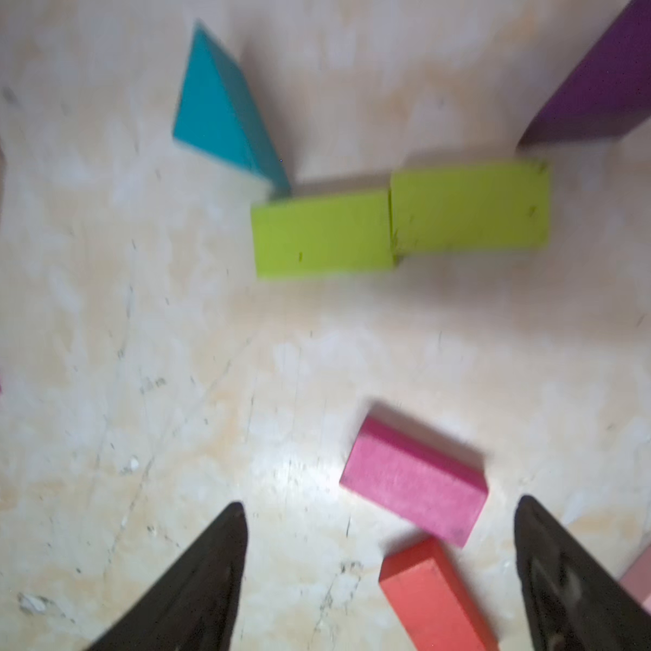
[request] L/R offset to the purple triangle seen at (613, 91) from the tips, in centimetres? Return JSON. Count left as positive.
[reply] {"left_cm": -7.6}
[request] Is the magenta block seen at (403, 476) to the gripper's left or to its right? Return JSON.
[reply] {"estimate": "right"}
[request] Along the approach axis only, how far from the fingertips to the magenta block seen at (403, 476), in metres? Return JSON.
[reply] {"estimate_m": 0.052}
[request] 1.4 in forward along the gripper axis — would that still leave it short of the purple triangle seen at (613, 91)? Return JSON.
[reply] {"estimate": true}
